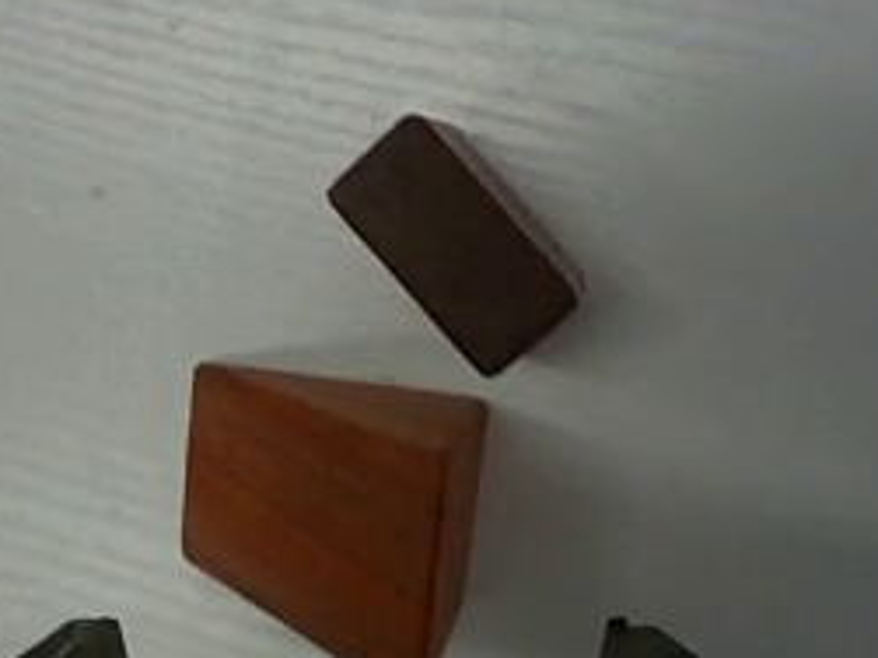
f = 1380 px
> In the real world, how wide is the dark brown block at pixel 425,201?
[a] 1.5 cm
[b] 2.8 cm
a
> Distance, the dark brown block at pixel 425,201 to the smooth reddish-brown block at pixel 334,484?
[a] 6.3 cm
[b] 2.0 cm
[c] 3.6 cm
[d] 11.2 cm
c
> Estimate the physical length of the dark brown block at pixel 425,201 from the picture.
[a] 5.3 cm
[b] 2.8 cm
[c] 0.8 cm
[d] 1.5 cm
b
